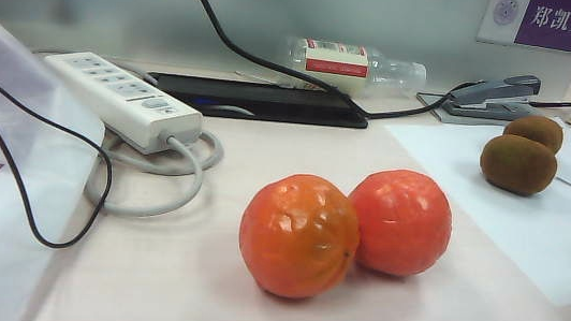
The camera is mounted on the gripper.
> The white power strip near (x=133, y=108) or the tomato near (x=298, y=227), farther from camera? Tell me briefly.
The white power strip is further away.
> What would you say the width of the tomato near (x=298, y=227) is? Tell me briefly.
Close to 7.4 cm.
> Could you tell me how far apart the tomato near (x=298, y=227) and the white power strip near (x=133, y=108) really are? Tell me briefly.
About 21.9 cm, straight-line.
